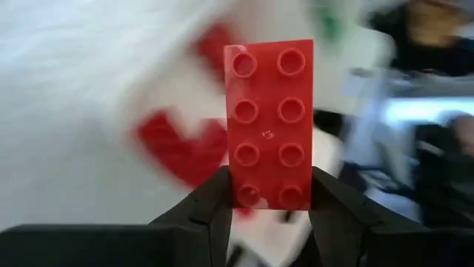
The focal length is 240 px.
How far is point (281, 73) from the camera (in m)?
0.084
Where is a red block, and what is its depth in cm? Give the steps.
Pixel: (269, 67)
Endpoints: (268, 43), (268, 208)
Apparent size = 208 - 43 = 165 px
True size ~ 6.1 cm
Depth = focal length * true size / apparent size = 240 * 6.1 / 165 = 8.9 cm
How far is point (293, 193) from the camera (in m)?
0.091
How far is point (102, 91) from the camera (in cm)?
17.1
